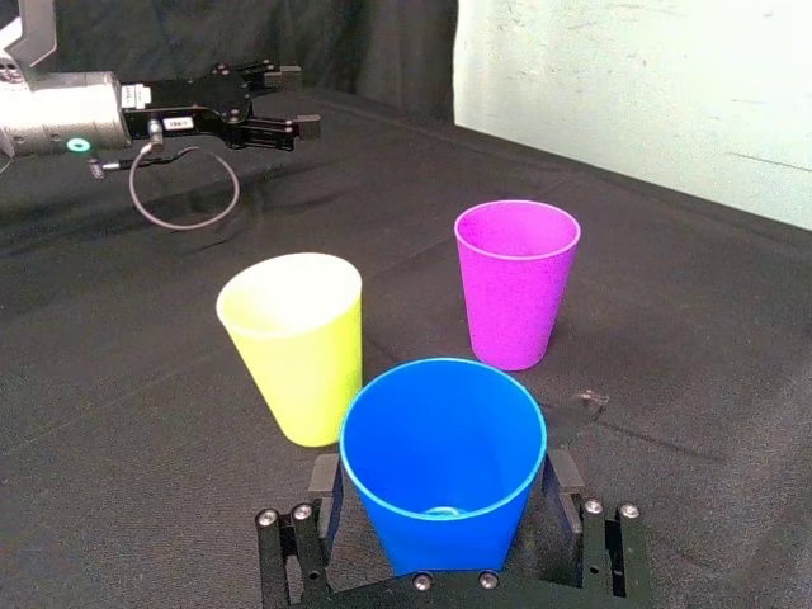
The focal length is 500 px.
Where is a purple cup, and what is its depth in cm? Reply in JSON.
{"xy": [517, 281], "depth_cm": 24.0}
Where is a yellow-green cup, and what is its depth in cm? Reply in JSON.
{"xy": [294, 345], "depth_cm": 20.0}
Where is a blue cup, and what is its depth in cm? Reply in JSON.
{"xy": [443, 424], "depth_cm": 18.6}
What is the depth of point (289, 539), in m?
0.151
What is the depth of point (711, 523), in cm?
20.9
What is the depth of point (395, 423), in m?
0.181
